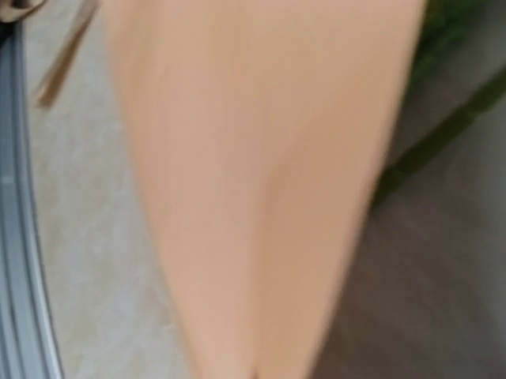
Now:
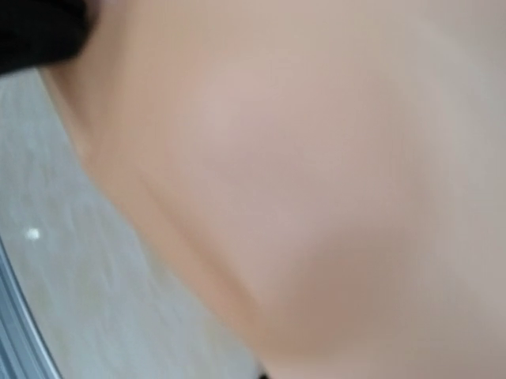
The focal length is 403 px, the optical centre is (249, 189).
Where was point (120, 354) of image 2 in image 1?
[112, 238]
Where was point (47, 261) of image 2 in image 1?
[76, 163]
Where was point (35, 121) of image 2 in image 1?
[105, 59]
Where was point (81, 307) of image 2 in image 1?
[93, 200]
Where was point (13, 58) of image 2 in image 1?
moved
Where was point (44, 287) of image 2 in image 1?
[64, 183]
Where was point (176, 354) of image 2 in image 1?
[157, 240]
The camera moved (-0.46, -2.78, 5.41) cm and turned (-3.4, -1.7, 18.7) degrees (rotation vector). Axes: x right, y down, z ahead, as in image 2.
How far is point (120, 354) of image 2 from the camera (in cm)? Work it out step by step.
In image 1: (112, 238)
Lens distortion: too large to triangulate
Depth ~ 13.5 cm
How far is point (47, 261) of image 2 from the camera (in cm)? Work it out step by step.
In image 1: (76, 163)
Lens distortion: too large to triangulate
Depth ~ 16.4 cm
